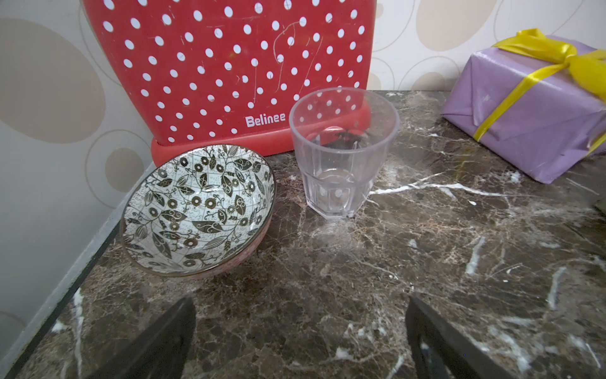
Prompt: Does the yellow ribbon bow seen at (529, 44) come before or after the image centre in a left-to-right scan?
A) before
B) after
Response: B) after

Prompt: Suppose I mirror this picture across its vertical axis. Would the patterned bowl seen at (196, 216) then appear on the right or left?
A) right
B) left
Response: A) right

